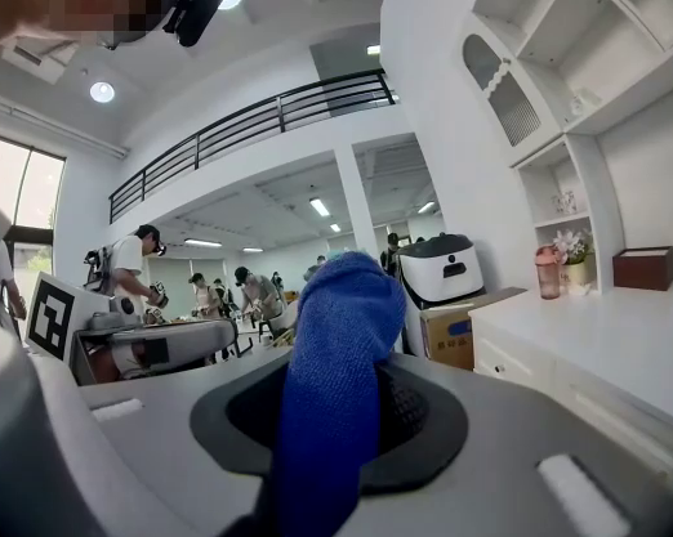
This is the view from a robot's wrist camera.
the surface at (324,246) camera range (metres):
5.32
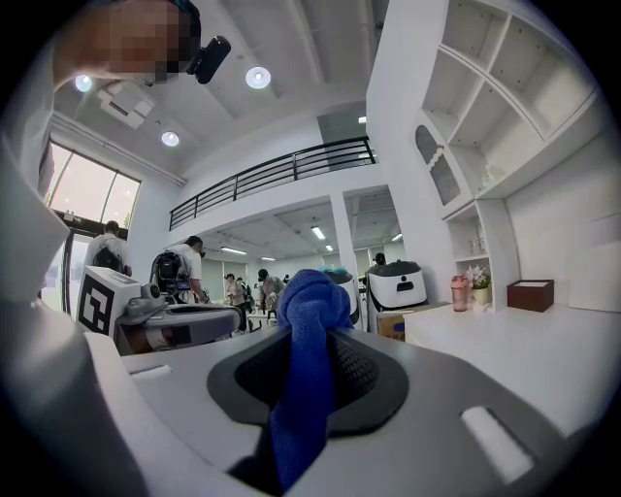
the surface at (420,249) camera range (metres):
1.45
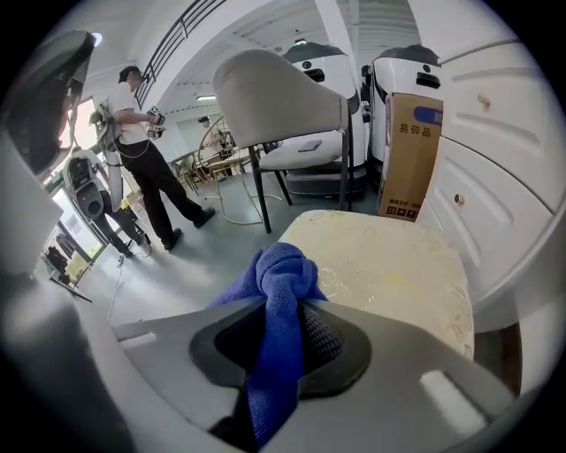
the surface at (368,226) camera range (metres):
0.15
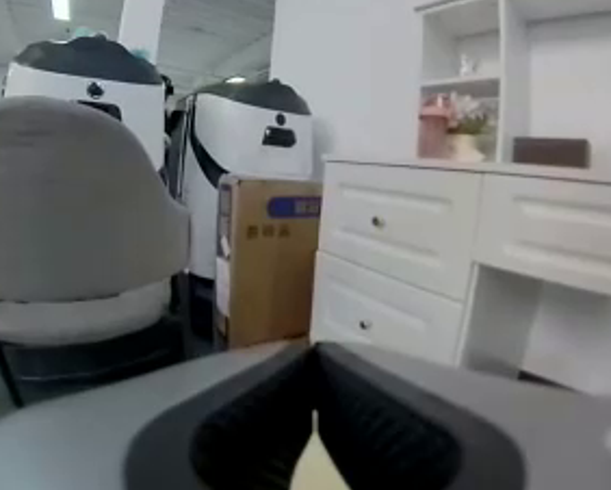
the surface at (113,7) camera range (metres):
2.80
